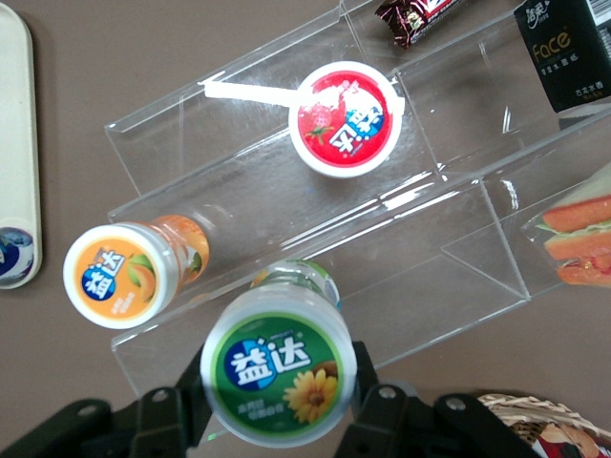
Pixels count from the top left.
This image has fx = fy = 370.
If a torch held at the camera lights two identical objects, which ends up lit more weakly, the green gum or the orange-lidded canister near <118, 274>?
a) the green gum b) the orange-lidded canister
b)
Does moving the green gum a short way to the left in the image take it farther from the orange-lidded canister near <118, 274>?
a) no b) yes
a)
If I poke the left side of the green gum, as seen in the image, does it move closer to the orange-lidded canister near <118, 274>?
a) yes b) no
b)
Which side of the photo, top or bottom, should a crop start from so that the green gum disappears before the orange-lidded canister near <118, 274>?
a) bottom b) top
a)
